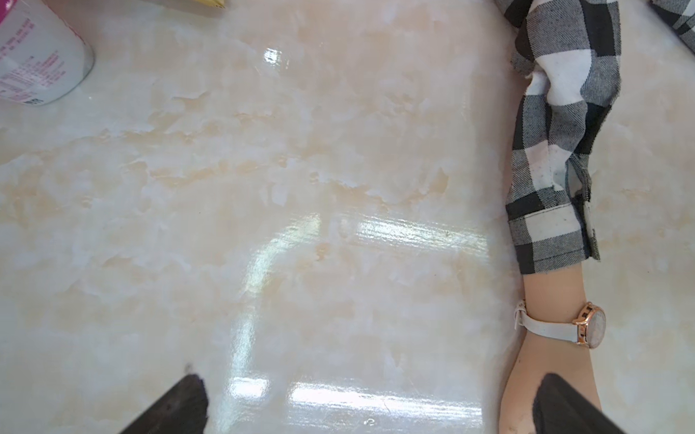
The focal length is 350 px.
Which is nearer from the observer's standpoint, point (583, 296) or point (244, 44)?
point (583, 296)

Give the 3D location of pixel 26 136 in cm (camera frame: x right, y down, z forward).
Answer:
(-24.2, -5.9, 28.3)

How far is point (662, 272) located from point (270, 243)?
0.348 meters

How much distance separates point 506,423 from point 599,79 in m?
0.254

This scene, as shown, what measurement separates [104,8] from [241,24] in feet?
0.347

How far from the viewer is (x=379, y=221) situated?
0.290 metres

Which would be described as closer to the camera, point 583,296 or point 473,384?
point 583,296

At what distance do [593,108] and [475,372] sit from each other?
0.216 metres

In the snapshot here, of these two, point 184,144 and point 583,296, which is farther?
point 184,144

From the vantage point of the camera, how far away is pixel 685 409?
29.4 centimetres

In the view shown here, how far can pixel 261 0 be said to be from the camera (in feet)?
0.949

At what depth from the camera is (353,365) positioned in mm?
288

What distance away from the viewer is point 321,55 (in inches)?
11.43

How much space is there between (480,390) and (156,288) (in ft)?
0.887

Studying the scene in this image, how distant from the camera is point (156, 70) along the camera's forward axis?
286 mm

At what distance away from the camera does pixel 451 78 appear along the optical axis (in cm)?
29.3

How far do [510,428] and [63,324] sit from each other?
0.347 meters

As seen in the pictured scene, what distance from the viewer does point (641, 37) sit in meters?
0.299

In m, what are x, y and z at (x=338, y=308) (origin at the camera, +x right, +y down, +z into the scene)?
(-0.006, 0.068, 0.288)

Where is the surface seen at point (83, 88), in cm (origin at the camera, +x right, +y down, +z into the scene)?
(-20.4, -9.5, 28.5)

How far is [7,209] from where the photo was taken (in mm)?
284
